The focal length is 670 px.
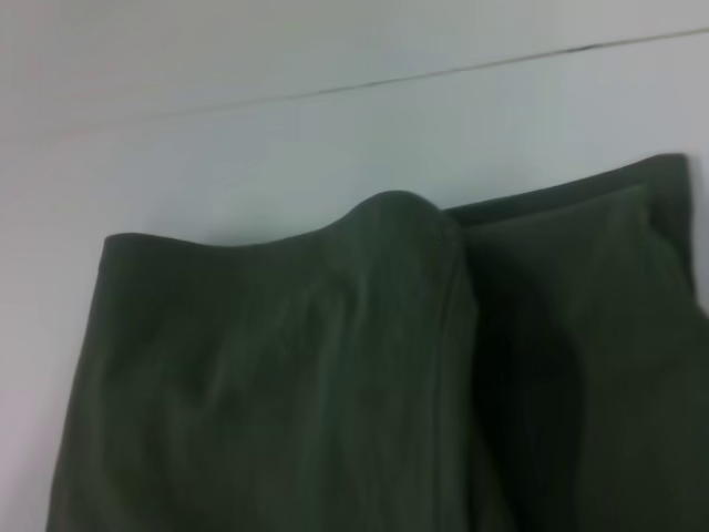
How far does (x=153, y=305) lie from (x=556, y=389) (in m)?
0.18

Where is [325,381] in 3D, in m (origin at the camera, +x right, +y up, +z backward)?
(-0.014, -0.043, -0.254)

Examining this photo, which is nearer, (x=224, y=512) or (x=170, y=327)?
(x=224, y=512)

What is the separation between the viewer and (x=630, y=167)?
0.28 m

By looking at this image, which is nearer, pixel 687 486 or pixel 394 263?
pixel 687 486

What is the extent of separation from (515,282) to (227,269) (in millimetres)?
133

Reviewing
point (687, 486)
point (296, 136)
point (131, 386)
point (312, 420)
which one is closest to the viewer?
point (687, 486)

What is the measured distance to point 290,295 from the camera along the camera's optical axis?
28.8 centimetres

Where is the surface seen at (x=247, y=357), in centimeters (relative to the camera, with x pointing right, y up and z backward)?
(-4.8, -3.7, -28.3)

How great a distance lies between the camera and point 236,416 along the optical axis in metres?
0.27

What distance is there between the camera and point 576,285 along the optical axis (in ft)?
0.85

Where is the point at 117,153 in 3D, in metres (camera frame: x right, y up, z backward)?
(-0.168, 0.080, -0.468)

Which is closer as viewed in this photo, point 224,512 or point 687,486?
point 687,486

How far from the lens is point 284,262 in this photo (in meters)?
0.30

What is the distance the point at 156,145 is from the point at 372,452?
0.30m

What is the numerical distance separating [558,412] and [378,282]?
0.08 metres

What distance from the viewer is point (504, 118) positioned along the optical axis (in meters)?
0.32

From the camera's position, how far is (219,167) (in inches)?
16.08

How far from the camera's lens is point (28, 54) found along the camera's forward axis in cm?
60.6

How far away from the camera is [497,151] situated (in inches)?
12.45

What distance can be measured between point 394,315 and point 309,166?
0.15 m

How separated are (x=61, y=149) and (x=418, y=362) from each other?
387 mm

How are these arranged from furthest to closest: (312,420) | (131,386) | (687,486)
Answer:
(131,386) > (312,420) > (687,486)
